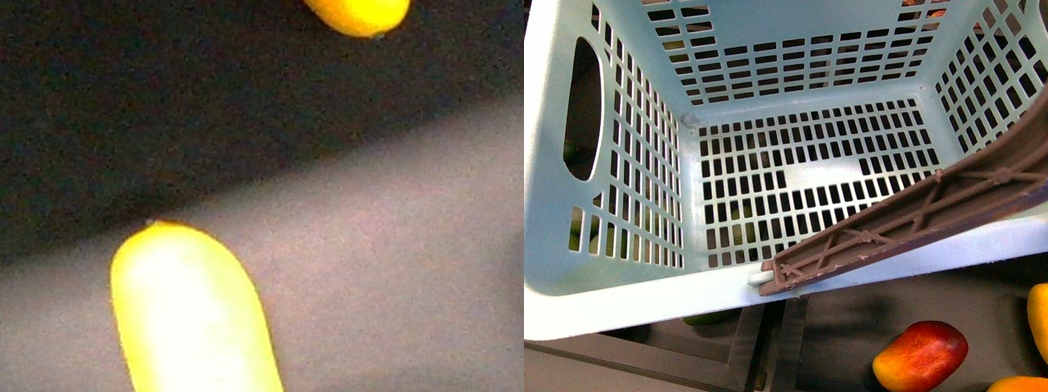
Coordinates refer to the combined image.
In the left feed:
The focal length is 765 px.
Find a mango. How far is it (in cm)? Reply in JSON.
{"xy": [201, 356], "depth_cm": 29.4}
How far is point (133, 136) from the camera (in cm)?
37.4
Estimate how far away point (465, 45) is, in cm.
37.4
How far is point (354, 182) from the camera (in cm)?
36.1
